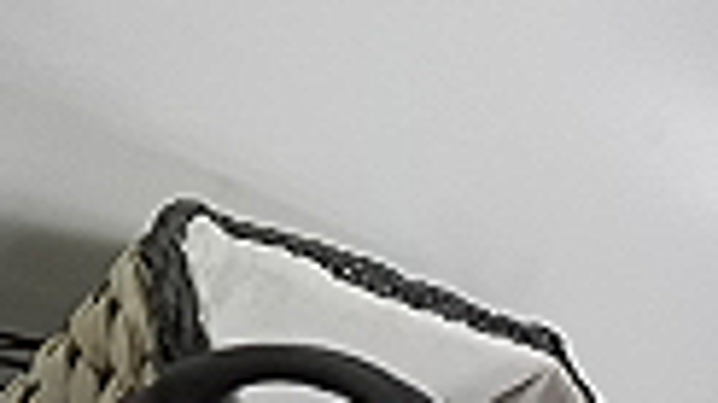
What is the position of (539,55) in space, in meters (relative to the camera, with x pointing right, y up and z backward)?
(0.138, 0.112, -0.419)

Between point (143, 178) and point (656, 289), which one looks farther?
point (656, 289)

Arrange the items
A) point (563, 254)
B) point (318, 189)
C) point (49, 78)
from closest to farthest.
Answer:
1. point (49, 78)
2. point (318, 189)
3. point (563, 254)

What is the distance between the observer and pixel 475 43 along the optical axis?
38.4 cm

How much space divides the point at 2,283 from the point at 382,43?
0.295 metres

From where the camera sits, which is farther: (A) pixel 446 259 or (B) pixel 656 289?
(B) pixel 656 289

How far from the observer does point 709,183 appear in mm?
629

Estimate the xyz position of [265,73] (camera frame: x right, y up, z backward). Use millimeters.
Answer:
(-59, 80, -324)

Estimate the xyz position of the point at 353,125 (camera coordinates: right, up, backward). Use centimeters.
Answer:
(-0.5, 5.4, -37.5)

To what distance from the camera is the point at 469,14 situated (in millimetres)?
368

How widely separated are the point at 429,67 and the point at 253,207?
0.160 m

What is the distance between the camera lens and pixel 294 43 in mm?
322

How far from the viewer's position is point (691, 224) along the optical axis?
0.662m

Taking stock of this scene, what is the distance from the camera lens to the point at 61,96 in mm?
278

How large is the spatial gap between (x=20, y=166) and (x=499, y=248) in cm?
41.8

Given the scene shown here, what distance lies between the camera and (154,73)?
0.963ft

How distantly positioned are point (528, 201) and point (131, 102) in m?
0.365

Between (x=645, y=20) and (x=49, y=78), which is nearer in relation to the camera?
(x=49, y=78)

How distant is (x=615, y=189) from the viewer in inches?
22.08

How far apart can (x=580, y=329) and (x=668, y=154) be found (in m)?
0.247

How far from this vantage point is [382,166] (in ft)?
1.337

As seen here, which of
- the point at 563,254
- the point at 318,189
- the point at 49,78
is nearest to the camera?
the point at 49,78

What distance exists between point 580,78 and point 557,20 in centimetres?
6.5
